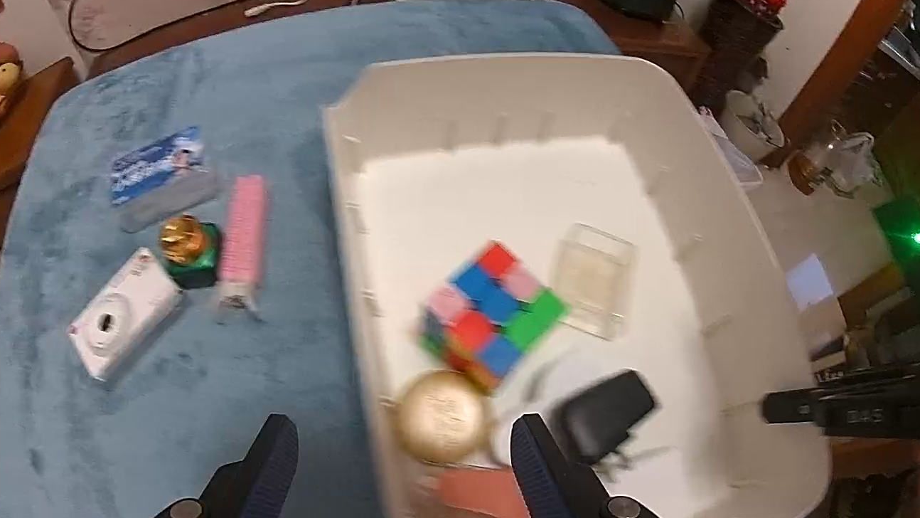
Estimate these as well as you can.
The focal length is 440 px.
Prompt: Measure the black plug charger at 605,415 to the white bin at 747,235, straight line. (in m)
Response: 0.148m.

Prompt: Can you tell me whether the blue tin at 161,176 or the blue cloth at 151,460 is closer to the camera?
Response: The blue cloth.

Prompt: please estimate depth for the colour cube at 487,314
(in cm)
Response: 21.2cm.

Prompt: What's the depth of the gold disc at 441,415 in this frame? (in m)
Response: 0.233m.

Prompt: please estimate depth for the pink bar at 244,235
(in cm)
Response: 27.0cm.

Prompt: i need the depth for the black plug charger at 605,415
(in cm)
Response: 20.4cm.

